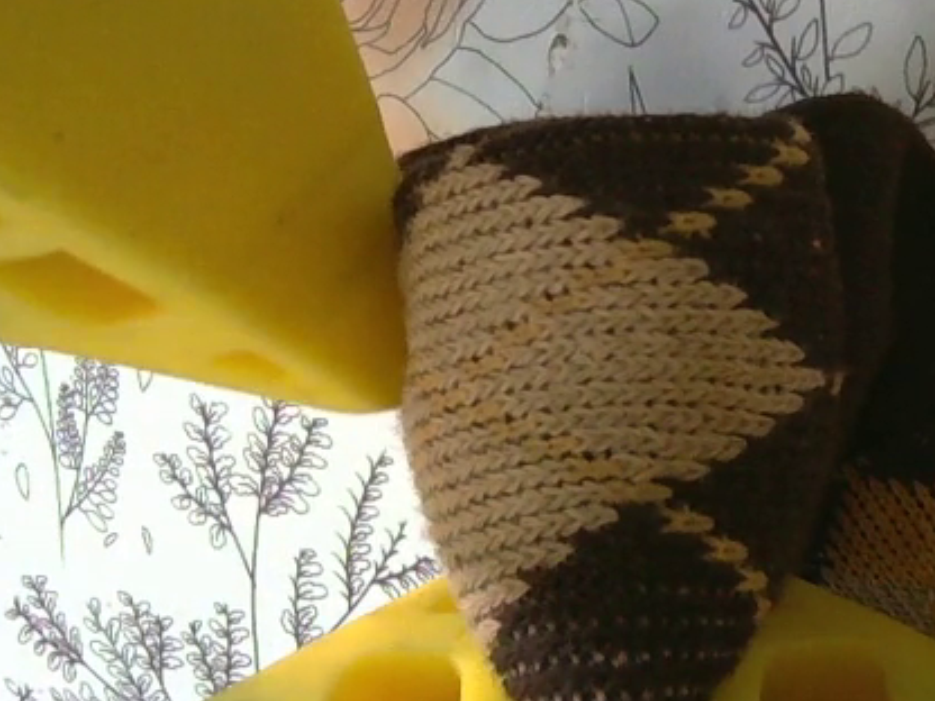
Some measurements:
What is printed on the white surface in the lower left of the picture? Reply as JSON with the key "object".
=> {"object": "leafy plant sprigs"}
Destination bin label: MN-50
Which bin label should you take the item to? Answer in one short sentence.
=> The item should go to the bin labelled MN-50.
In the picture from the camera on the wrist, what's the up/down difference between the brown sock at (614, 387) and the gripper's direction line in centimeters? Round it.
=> A correction of 4 cm up.
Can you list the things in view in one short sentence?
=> I can see a dark brown and tan knitted sock, yellow gripper fingers with holes, and a white surface with plant drawings.
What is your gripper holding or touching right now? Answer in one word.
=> Sock
